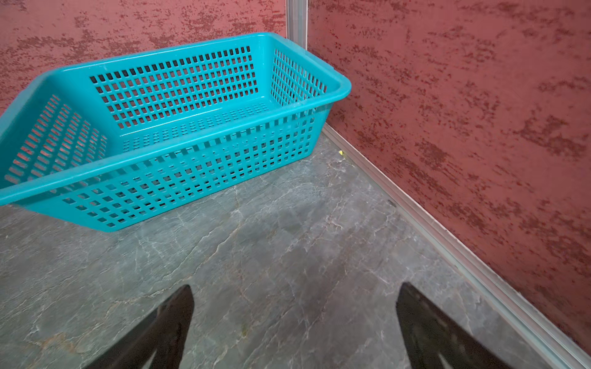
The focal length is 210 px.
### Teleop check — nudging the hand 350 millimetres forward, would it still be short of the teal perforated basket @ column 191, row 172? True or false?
false

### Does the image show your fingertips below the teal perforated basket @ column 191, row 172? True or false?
true

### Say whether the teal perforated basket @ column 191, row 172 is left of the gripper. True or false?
true

